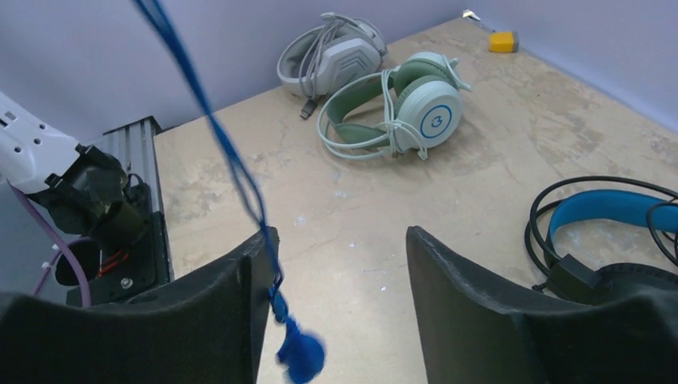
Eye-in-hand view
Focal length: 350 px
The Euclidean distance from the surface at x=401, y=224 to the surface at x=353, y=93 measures 0.245 m.
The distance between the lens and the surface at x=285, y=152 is 0.574 m.
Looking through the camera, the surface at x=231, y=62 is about 0.678 m away.
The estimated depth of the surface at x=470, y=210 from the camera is 0.450 m.
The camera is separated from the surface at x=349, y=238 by 0.451 m.
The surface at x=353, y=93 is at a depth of 0.570 m.
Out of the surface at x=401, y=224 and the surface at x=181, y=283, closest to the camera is the surface at x=181, y=283.
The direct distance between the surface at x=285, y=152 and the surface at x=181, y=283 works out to 0.500 m.
